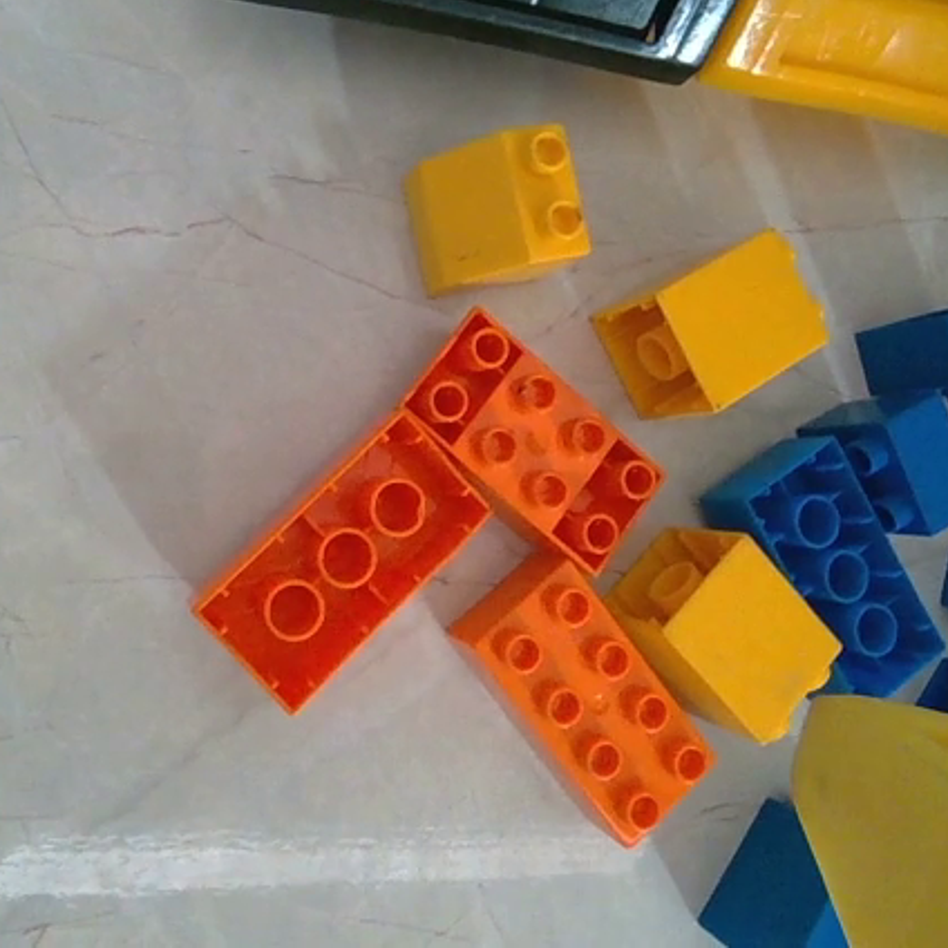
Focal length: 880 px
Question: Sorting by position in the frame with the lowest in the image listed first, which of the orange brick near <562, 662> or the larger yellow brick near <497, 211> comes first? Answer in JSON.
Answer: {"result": "the orange brick"}

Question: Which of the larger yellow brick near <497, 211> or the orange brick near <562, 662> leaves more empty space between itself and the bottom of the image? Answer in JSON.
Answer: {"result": "the larger yellow brick"}

